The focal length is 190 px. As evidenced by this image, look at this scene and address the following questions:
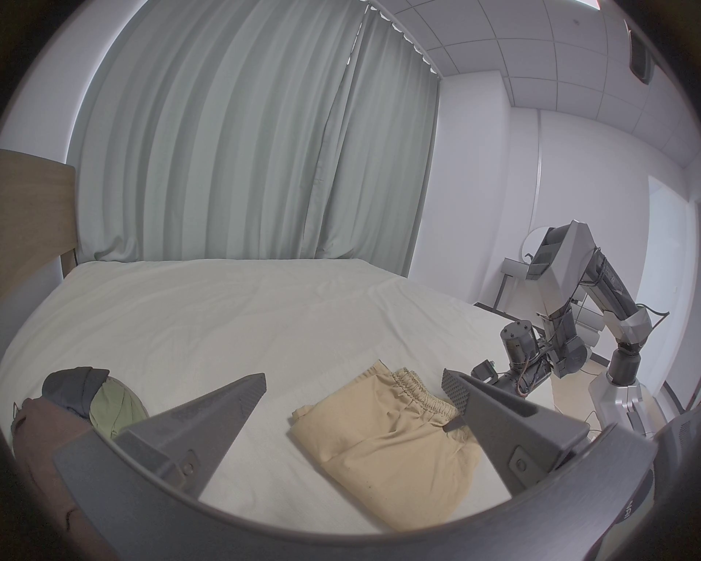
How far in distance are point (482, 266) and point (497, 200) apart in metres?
0.727

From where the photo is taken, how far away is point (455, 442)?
0.215 metres

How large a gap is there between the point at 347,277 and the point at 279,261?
445 mm

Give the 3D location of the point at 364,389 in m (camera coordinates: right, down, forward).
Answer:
(0.025, 0.186, 0.300)

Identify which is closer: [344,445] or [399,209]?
[344,445]

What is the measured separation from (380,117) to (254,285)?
164.3 cm

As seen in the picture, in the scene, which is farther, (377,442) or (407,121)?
(407,121)

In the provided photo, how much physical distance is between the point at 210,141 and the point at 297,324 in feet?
3.379

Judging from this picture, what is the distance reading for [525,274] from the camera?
5.087 feet

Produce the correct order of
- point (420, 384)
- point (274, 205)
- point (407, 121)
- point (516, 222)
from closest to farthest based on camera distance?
1. point (420, 384)
2. point (274, 205)
3. point (407, 121)
4. point (516, 222)

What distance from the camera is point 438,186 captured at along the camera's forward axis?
1.871m

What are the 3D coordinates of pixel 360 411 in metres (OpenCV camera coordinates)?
(0.017, 0.202, 0.260)

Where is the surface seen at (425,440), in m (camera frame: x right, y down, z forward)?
(0.110, 0.233, 0.216)

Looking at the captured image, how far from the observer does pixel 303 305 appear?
2.069 feet

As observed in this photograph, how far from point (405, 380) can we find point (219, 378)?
33.6 cm

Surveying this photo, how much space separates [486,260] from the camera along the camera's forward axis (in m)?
1.894

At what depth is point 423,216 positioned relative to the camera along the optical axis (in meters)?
2.038

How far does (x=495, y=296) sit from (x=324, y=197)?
7.612 ft

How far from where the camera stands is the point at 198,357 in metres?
0.298

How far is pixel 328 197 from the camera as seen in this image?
133.8 centimetres

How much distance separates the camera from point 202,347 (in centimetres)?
32.6

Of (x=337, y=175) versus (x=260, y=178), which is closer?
(x=260, y=178)

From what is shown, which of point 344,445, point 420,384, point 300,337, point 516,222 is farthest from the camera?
point 516,222
